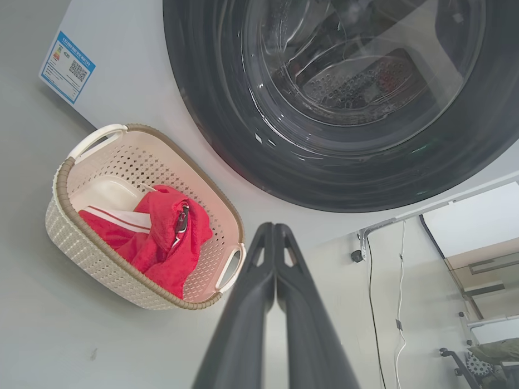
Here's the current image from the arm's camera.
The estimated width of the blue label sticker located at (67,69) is 7.1 cm.
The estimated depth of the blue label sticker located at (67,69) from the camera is 42.4 cm.
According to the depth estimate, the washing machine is 41.3 cm from the camera.
